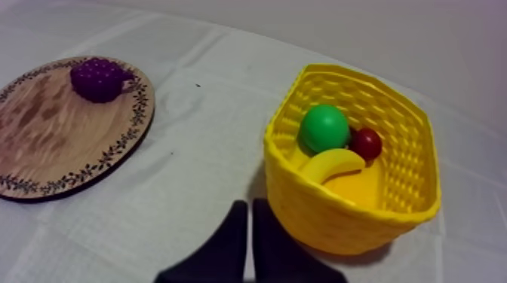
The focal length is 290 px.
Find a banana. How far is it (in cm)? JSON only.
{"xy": [333, 165], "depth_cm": 34.4}
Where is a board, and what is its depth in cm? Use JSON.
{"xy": [52, 143], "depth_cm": 30.9}
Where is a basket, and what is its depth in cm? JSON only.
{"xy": [333, 211], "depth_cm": 22.2}
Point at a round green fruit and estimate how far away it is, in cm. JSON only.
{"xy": [324, 128], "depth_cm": 35.9}
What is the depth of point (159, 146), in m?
0.346
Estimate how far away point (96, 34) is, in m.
0.520
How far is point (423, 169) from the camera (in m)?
0.295
